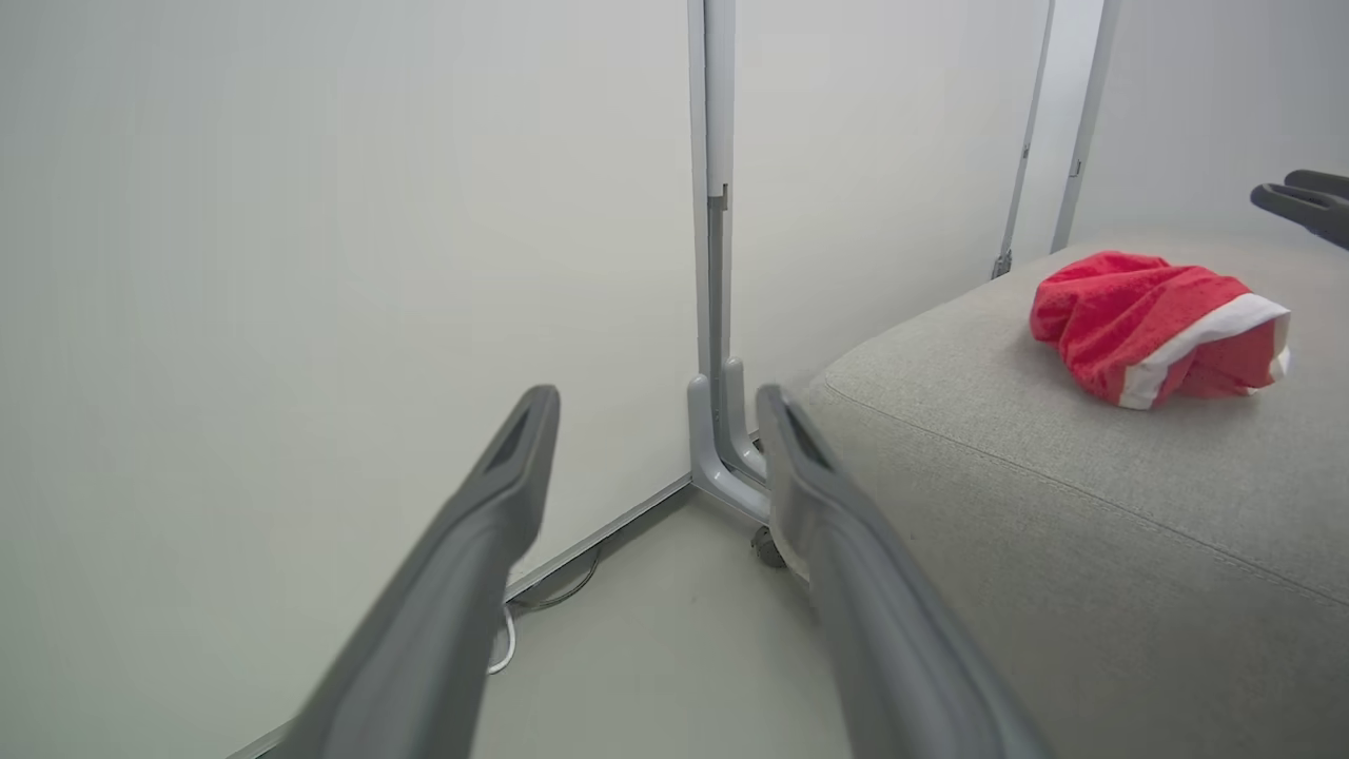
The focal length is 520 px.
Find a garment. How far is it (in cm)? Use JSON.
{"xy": [1159, 328], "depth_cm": 35.4}
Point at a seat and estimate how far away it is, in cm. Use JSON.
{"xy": [1126, 536], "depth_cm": 32.8}
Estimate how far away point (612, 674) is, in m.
0.61
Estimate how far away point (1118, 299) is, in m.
0.39
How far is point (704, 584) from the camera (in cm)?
72.2
